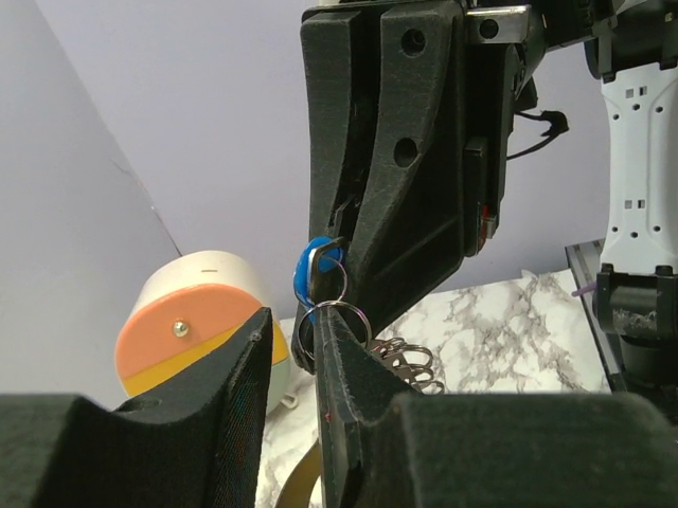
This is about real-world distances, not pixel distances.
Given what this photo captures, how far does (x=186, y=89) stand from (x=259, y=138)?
0.155 metres

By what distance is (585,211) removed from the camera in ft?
2.483

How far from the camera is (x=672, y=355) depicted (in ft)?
1.559

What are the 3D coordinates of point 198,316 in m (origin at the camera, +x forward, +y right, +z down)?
(0.601, -0.187, 0.084)

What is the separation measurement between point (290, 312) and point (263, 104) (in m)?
0.448

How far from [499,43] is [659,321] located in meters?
0.409

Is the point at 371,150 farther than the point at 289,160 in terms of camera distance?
No

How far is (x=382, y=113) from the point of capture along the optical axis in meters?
0.151

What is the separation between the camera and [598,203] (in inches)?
29.44

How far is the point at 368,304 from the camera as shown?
165 millimetres

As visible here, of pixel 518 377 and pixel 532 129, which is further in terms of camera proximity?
pixel 532 129

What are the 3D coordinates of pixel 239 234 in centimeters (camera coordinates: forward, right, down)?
(94.4, -20.6, -4.1)

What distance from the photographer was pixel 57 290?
2.375 feet

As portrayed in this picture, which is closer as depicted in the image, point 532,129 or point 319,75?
point 319,75

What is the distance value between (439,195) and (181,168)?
0.817 meters

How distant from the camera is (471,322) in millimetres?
727

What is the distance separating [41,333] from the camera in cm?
68.5
